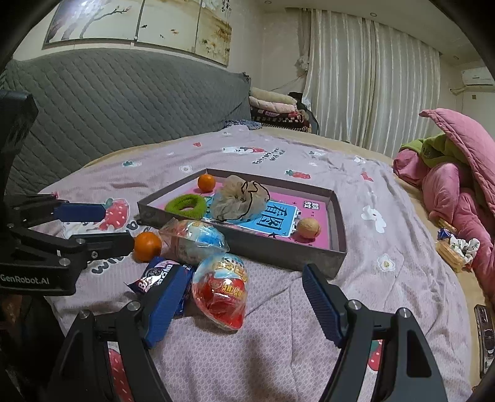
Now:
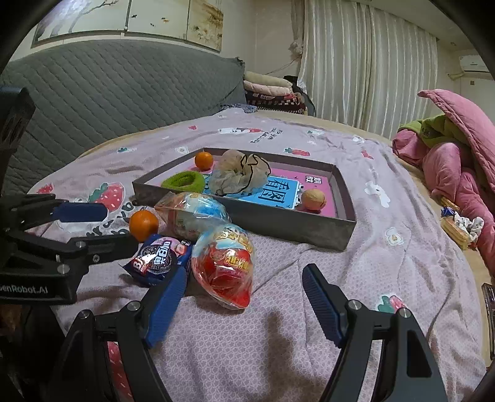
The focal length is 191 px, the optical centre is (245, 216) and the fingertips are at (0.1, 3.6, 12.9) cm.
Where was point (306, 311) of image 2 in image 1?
[293, 334]
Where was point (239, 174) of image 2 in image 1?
[240, 201]
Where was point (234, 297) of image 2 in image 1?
[229, 320]
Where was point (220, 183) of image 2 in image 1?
[221, 208]
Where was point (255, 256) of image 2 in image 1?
[249, 283]
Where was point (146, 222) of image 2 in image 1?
[150, 243]
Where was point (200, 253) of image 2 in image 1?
[200, 279]
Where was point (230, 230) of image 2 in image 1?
[227, 261]
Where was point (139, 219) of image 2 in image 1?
[144, 240]
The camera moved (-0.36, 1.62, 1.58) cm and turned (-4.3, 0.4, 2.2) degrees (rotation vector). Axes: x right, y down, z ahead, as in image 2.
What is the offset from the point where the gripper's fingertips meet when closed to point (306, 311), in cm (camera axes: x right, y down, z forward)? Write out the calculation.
Match in image 1: (293, 334)
Lens distortion: too large to triangulate
Estimated depth ≈ 13.6 cm
Right of the camera ≈ 4.9 cm
Down from the camera ≈ 7.8 cm
Offset = (right, down, depth) − fingertips = (4.9, 7.8, 13.6) − (0.1, 3.6, 12.9) = (4.8, 4.2, 0.7) cm
Between the fingers? no
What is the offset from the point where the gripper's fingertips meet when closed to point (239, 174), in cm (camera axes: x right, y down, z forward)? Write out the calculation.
Match in image 1: (240, 201)
Lens distortion: small
With the camera's turn undone = (240, 201) rotated by (4.3, -0.4, -2.2) degrees = (238, 187)
Parallax in y = 187 − 174 = 13 px
Pixels from centre = 187 − 216 = -29 px
Depth = (focal length × move down − pixels from centre × move ahead) / parallax = (191 × 1.62 − (-29) × 1.58) / 13 = (309.42 − (-45.82)) / 13 = 355.24 / 13 = 27.3 cm
Right of the camera = (x − centre x) × depth / focal length = (239 − 245) × 27.3 / 191 = -0.9 cm
Down from the camera = (y − centre y) × depth / focal length = (174 − 216) × 27.3 / 191 = -6.0 cm
Offset = (right, down, depth) − fingertips = (-0.9, -6.0, 27.3) − (0.1, 3.6, 12.9) = (-1.0, -9.6, 14.4) cm
Between the fingers? no
